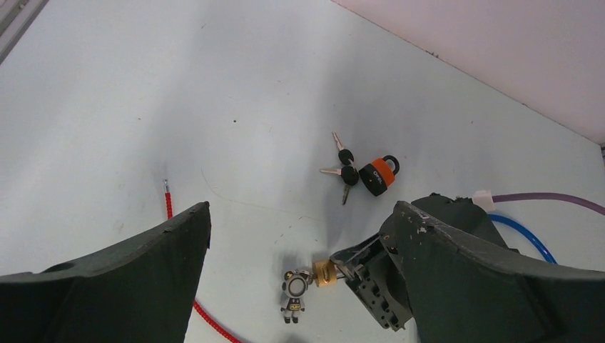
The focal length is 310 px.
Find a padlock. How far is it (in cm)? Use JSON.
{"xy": [377, 174], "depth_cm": 43.8}
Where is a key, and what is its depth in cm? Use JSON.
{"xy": [345, 155], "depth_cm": 44.9}
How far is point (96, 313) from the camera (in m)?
0.07
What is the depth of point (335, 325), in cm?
37.9
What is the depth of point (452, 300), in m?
0.09
